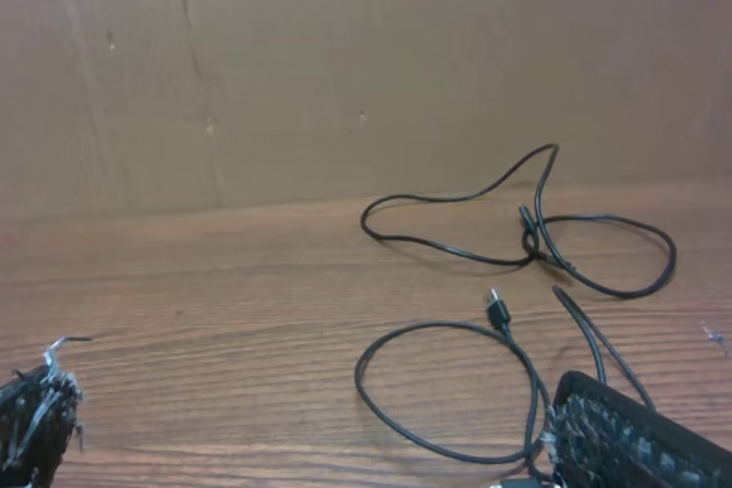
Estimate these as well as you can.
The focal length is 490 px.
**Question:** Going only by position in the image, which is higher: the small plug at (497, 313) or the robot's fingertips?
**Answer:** the small plug at (497, 313)

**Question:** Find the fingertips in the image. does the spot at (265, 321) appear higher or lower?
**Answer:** higher

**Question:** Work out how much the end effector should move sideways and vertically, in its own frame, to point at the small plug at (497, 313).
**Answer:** right 13.7 cm, down 15.4 cm

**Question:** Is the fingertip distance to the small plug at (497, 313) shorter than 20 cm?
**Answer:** no

